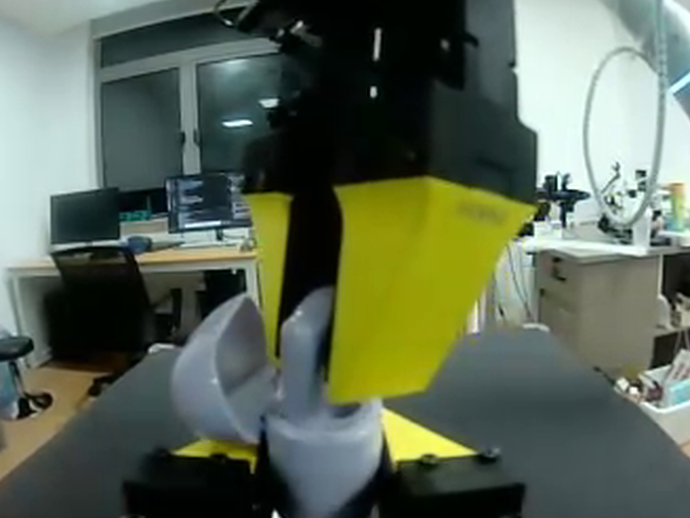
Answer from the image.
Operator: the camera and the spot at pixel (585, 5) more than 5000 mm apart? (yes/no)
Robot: no
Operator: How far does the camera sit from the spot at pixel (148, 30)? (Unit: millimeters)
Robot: 2846 mm
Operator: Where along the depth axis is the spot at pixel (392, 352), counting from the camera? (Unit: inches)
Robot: 2.8 in
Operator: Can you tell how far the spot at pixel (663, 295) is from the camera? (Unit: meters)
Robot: 1.486 m
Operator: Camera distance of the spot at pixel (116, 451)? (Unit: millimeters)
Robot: 397 mm
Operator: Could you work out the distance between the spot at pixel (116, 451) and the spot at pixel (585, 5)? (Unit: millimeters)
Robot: 3542 mm
